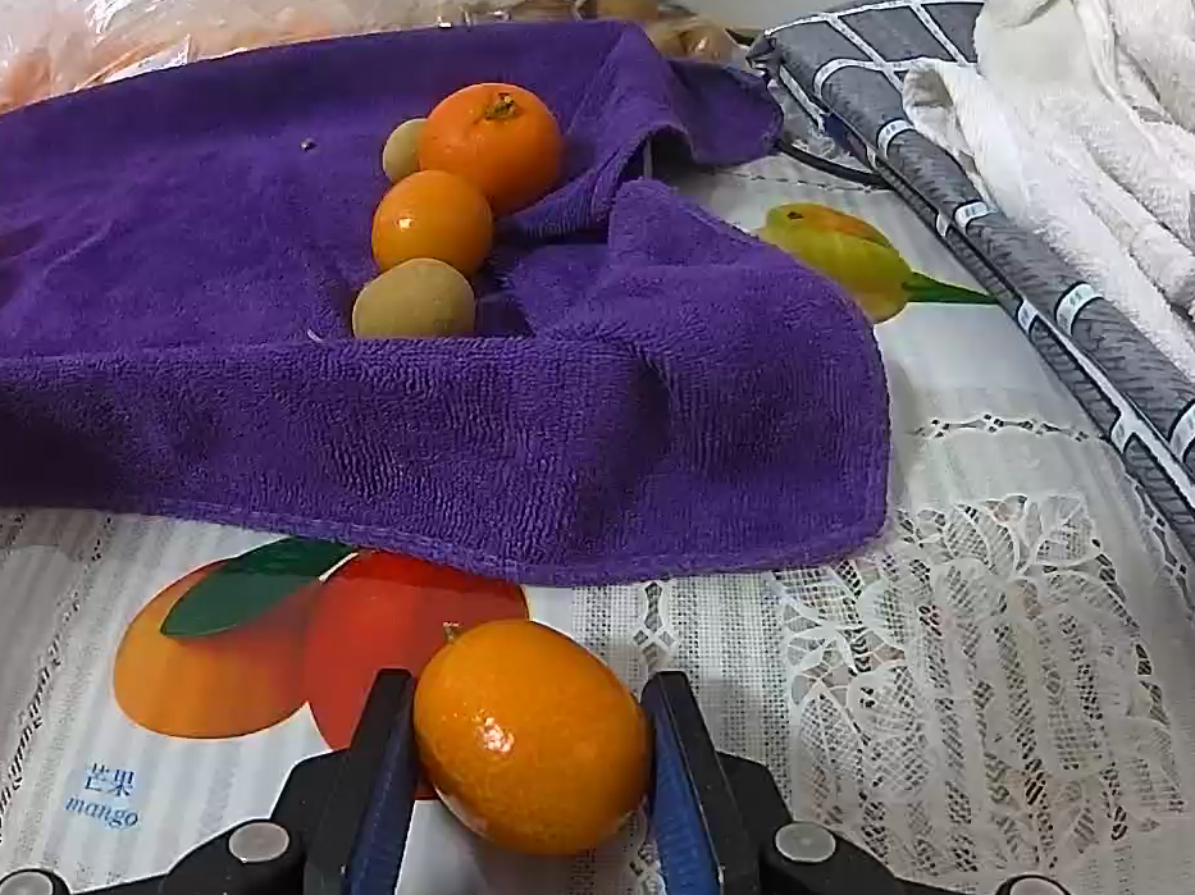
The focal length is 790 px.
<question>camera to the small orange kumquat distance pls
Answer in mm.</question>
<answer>97 mm</answer>
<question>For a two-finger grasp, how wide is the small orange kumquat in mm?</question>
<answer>35 mm</answer>
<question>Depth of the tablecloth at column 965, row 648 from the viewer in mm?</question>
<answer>128 mm</answer>
